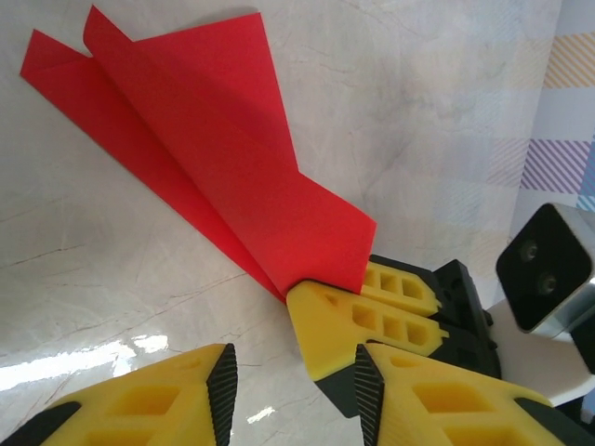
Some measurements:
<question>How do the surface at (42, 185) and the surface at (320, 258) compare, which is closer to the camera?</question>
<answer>The surface at (42, 185).</answer>
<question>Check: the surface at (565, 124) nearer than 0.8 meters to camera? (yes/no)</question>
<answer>Yes.</answer>
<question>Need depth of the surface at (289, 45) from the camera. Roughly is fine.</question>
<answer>0.15 meters.</answer>
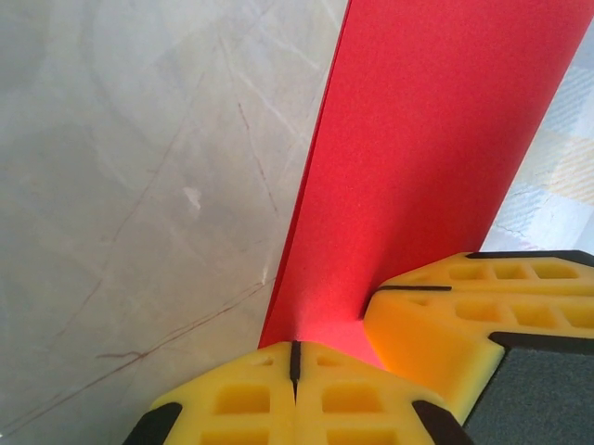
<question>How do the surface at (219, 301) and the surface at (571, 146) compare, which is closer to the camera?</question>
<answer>The surface at (219, 301).</answer>
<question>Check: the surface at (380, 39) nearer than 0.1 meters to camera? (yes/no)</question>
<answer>Yes.</answer>
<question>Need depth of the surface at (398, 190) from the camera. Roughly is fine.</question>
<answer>0.10 meters.</answer>
